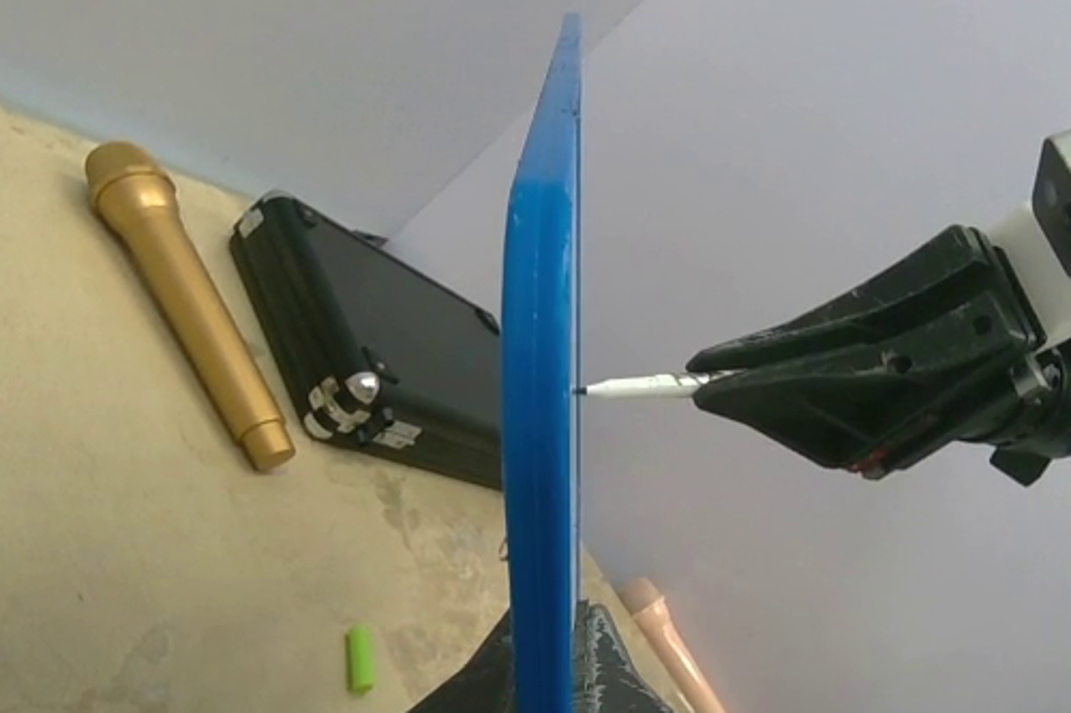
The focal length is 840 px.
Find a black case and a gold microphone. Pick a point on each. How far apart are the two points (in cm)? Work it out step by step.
Black case: pixel (354, 324), depth ≈ 58.9 cm
Gold microphone: pixel (131, 187), depth ≈ 51.4 cm
Gap in the image plane ≈ 13.7 cm
Depth gap = 58.9 − 51.4 = 7.5 cm
Total distance = √(gap in the image plane² + depth gap²) = √(13.7² + 7.5²) = 15.6 cm
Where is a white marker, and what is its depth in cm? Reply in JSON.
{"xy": [677, 384], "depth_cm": 34.1}
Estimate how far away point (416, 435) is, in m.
0.627
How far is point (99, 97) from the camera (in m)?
0.591
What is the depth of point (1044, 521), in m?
0.781
